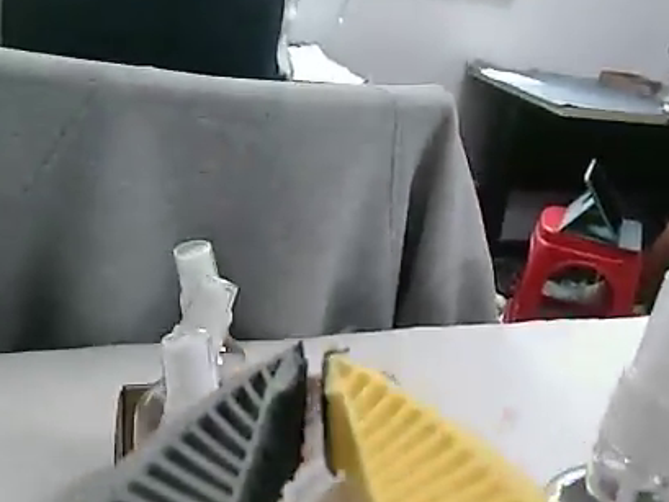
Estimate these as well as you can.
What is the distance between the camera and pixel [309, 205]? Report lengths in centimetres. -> 54.6 cm
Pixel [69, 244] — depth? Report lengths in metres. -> 0.513 m
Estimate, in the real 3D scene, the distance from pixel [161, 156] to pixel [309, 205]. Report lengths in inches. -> 4.4 in
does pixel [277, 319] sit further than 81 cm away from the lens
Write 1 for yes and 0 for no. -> 0
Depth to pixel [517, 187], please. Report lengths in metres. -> 2.146 m
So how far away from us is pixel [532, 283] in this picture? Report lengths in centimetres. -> 173.9 cm
